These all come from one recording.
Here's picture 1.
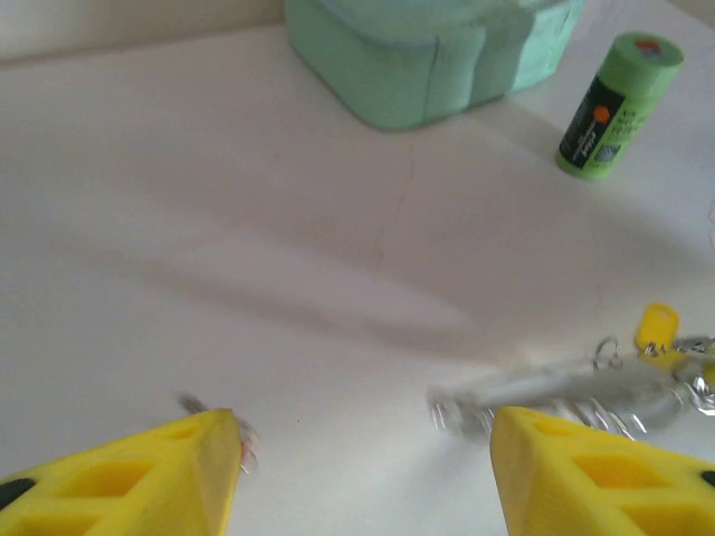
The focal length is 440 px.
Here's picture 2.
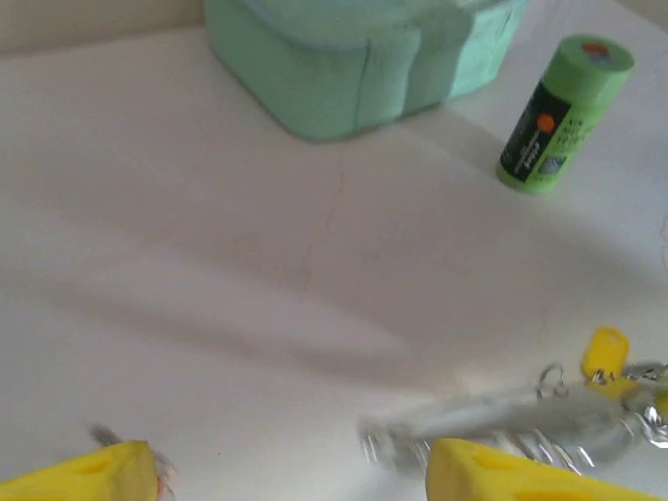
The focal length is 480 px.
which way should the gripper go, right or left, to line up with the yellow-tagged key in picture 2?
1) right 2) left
1) right
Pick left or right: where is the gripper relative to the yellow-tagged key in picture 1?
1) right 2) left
2) left
